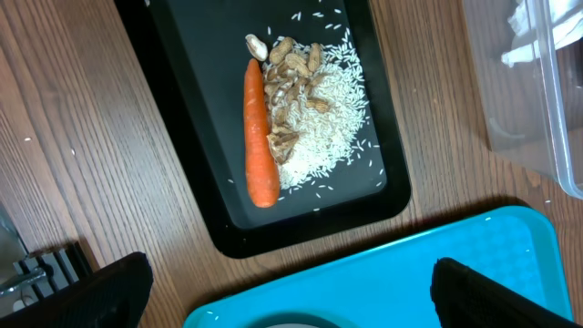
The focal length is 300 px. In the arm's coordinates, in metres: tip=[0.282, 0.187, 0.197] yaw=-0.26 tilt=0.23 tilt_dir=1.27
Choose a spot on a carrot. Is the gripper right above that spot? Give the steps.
Carrot: pixel (261, 172)
Where the gripper would land: (290, 158)
Error right in the picture ≈ -0.026 m
Error up in the picture ≈ -0.013 m
Picture right, in the arm's axes = (cos(yaw), sin(yaw)) = (cos(-0.26), sin(-0.26)) = (0.966, -0.257)
Picture up, in the arm's axes = (-sin(yaw), cos(yaw)) = (0.257, 0.966)
Move = error right * picture right + error up * picture up = -0.026 * (0.966, -0.257) + (-0.013) * (0.257, 0.966) = (-0.028, -0.006) m
Target = tip + move = (0.282, 0.187) + (-0.028, -0.006) = (0.254, 0.181) m
Length of the move = sqrt((-0.028)^2 + (-0.006)^2) = 0.029 m
Lined up (within 0.02 m)? 0.029 >= 0.02, so no
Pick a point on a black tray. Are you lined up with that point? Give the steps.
Black tray: pixel (187, 33)
Where the gripper would land: (290, 158)
Error right in the picture ≈ -0.094 m
Error up in the picture ≈ 0.109 m
Picture right, in the arm's axes = (cos(yaw), sin(yaw)) = (cos(-0.26), sin(-0.26)) = (0.966, -0.257)
Picture up, in the arm's axes = (-sin(yaw), cos(yaw)) = (0.257, 0.966)
Move = error right * picture right + error up * picture up = -0.094 * (0.966, -0.257) + 0.109 * (0.257, 0.966) = (-0.063, 0.129) m
Target = tip + move = (0.282, 0.187) + (-0.063, 0.129) = (0.219, 0.316) m
Length of the move = sqrt((-0.063)^2 + 0.129^2) = 0.144 m
Lined up (within 0.02 m)? 0.144 >= 0.02, so no
